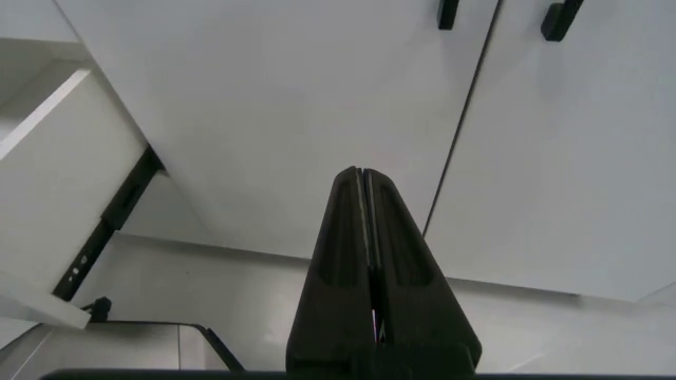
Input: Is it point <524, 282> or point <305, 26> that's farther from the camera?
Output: Point <524, 282>.
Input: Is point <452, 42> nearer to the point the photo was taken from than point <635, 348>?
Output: Yep.
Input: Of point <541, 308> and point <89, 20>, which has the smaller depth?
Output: Point <89, 20>.
